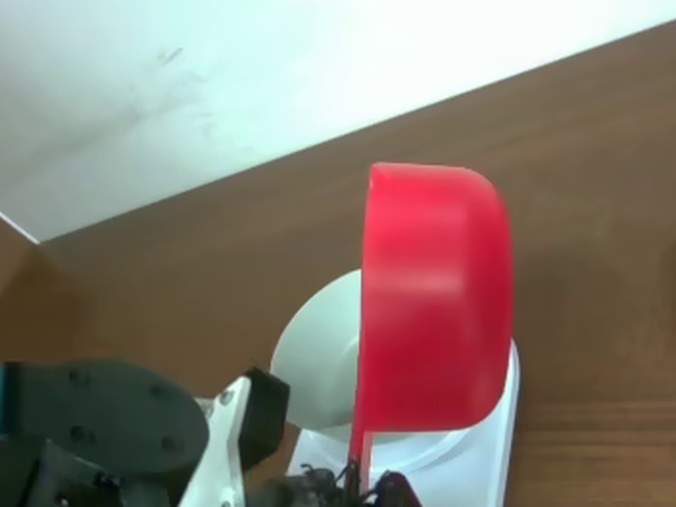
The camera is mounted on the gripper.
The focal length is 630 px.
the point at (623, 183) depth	46cm
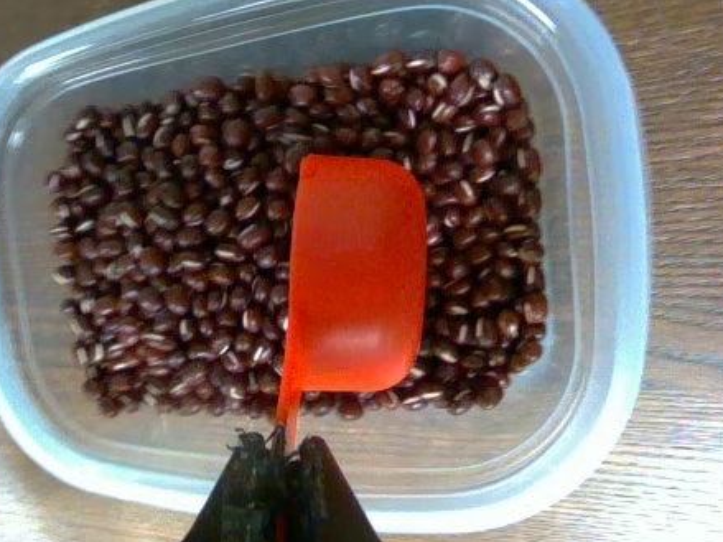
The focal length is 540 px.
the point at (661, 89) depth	16cm
